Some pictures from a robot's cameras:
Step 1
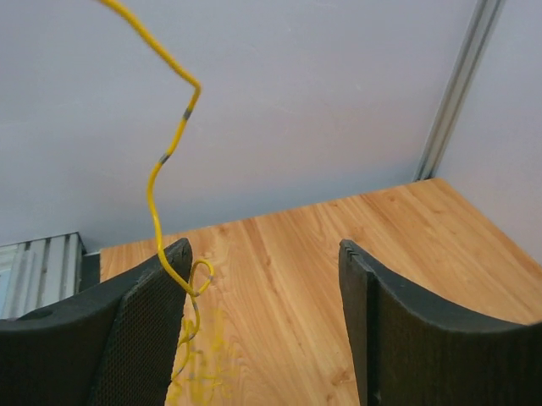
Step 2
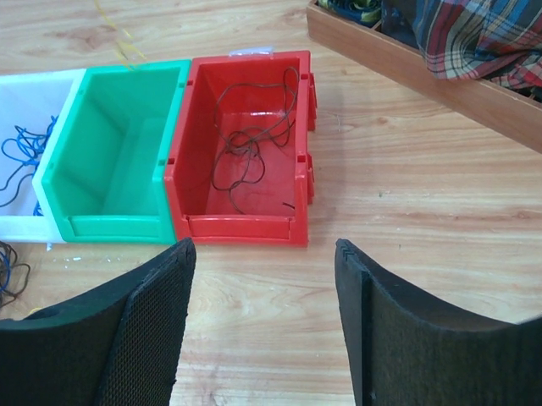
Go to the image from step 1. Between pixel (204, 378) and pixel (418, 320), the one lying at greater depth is pixel (204, 378).
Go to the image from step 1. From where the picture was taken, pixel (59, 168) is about 555 millimetres away.
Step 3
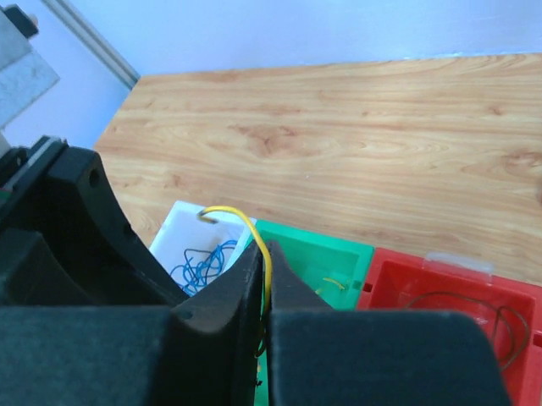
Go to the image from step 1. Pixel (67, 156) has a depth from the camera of 546 millimetres.
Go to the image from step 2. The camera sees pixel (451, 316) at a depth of 70 millimetres.
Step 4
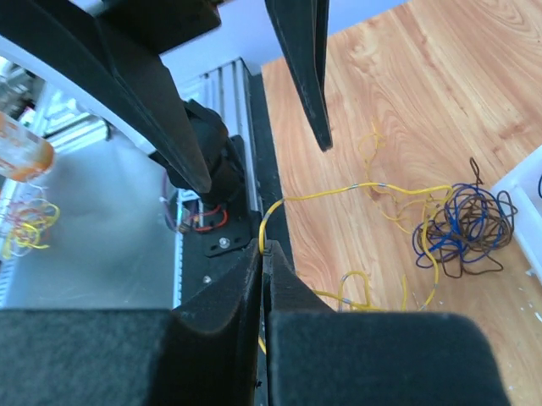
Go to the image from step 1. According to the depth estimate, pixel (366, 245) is 639 millimetres from the camera.
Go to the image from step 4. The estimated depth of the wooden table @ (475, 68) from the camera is 471 millimetres.
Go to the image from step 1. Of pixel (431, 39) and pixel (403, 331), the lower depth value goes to pixel (403, 331).
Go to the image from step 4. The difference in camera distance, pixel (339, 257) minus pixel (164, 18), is 247 millimetres.
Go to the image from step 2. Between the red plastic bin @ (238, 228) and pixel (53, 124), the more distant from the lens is pixel (53, 124).
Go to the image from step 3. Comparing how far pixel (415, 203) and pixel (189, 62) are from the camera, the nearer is pixel (415, 203).
